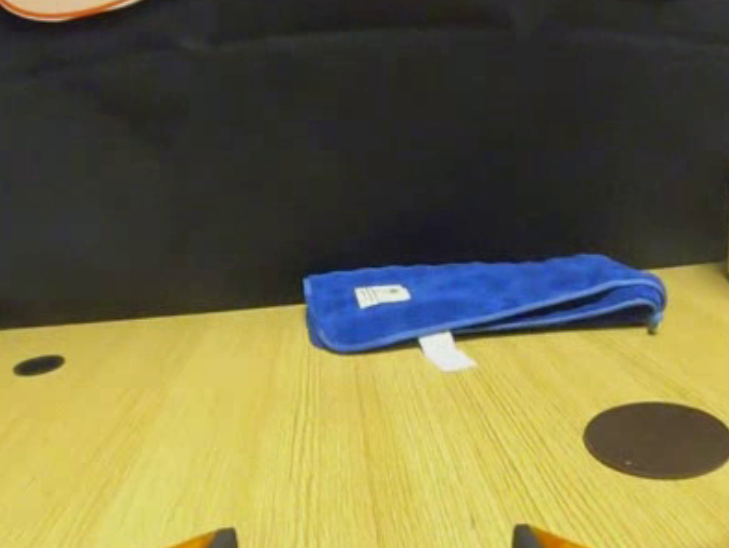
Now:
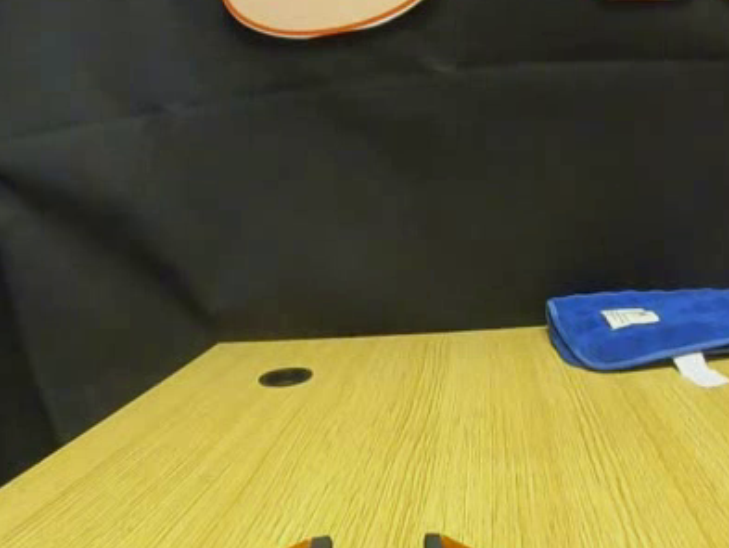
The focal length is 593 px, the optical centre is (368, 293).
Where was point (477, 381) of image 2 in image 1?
[216, 366]
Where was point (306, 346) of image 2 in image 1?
[71, 331]
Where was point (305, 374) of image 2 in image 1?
[57, 361]
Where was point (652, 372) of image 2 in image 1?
[394, 354]
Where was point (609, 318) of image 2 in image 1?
[359, 296]
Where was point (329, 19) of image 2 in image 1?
[84, 0]
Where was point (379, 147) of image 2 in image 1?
[125, 128]
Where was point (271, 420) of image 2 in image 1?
[9, 411]
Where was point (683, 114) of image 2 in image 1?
[444, 84]
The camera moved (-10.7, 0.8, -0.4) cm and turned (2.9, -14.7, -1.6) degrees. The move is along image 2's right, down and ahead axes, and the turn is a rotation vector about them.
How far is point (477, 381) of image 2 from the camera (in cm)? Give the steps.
In image 1: (216, 366)
Lens distortion: too large to triangulate
Depth ≈ 52.7 cm
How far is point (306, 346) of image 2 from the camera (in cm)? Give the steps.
In image 1: (71, 331)
Lens distortion: too large to triangulate
Depth ≈ 68.6 cm
